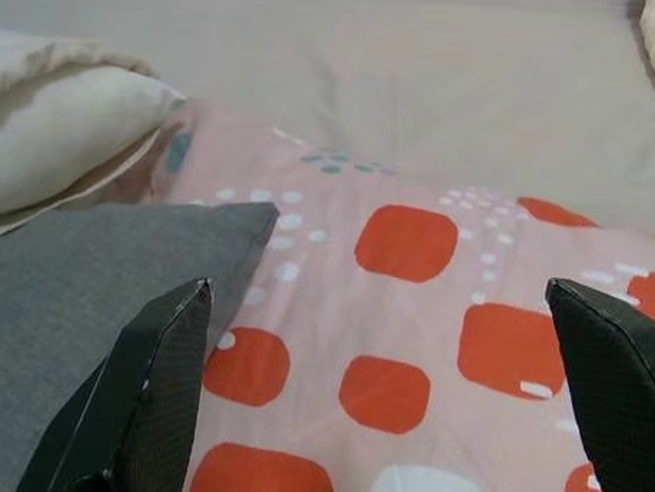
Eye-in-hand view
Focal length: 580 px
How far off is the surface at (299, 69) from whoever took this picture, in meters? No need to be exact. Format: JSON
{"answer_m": 0.75}
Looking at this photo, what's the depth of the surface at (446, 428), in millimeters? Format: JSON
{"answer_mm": 295}
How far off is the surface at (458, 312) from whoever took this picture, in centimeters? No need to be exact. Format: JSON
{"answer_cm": 33}
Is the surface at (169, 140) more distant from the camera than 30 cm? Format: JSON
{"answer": true}
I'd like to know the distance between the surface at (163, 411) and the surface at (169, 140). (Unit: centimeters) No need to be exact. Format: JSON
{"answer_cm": 45}
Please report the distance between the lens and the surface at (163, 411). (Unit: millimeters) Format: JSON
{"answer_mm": 84}
